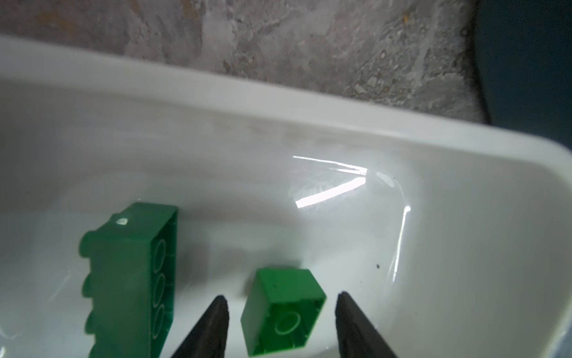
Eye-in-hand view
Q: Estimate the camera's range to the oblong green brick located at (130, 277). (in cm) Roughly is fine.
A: approximately 8 centimetres
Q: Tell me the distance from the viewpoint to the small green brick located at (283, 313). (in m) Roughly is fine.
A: approximately 0.10 metres
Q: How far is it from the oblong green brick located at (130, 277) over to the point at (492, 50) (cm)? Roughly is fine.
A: approximately 17 centimetres
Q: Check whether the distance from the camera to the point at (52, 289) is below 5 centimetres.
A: no
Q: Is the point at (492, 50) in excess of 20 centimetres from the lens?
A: no
